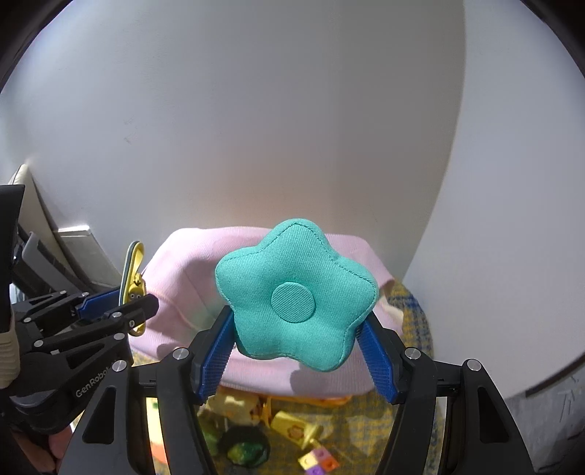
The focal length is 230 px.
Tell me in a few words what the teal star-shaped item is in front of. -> A light pink cloth
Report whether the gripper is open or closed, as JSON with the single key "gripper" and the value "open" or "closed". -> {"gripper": "closed"}
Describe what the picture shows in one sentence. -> A black gripper with blue-banded fingers holds a teal, star-shaped fabric item in front of a light pink cloth, with colourful toy-like objects below and plain grey-white surfaces behind.
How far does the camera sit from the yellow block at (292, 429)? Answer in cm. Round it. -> 22 cm
